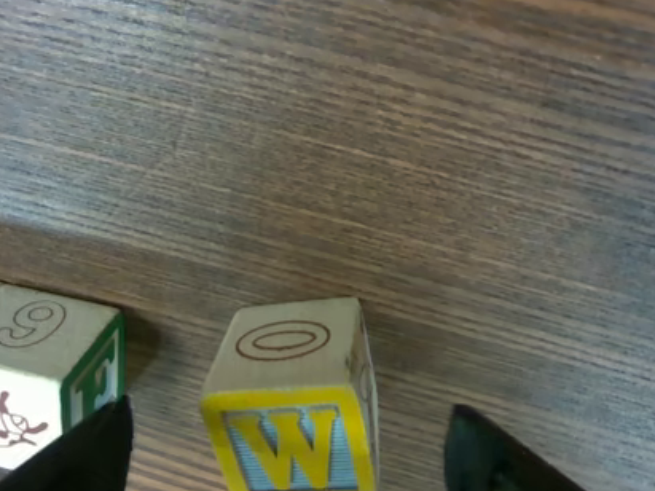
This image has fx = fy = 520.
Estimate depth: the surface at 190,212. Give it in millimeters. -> 111
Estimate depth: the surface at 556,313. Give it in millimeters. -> 113
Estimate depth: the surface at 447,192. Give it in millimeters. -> 104
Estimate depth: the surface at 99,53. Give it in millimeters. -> 98
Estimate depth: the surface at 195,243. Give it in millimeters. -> 114
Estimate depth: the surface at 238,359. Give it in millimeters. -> 101
